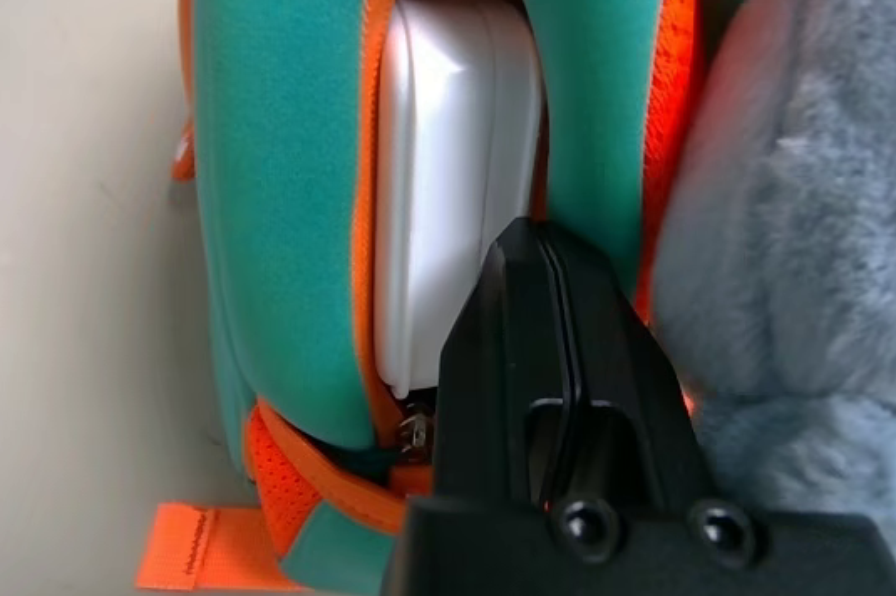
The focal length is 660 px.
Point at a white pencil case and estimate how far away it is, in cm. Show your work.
Position in the image: (451, 196)
Opposite edges: (376, 190), (529, 194)
Size in pixels = √((529 - 376)² + (194 - 190)²) = 153 px
Physical size ≈ 2.9 cm
Depth = focal length · physical size / size in pixels = 660 · 2.9 / 153 = 12.5 cm
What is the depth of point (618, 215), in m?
0.113
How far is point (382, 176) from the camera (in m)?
0.117
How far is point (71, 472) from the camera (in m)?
0.240
